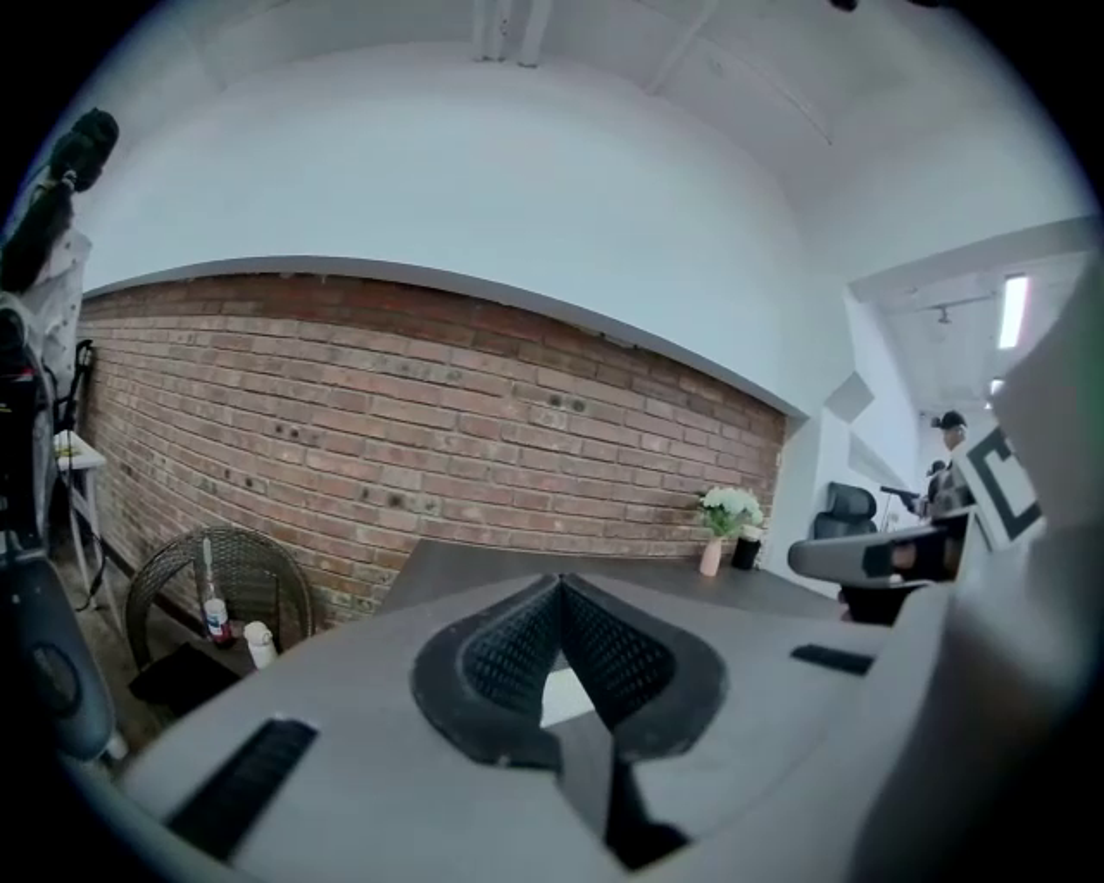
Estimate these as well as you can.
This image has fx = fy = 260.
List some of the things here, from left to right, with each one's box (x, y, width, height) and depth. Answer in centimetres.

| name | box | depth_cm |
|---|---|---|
| pink vase | [699, 538, 24, 38] | 72.0 |
| white flower bouquet | [699, 486, 63, 52] | 66.4 |
| black cup | [731, 536, 30, 35] | 78.2 |

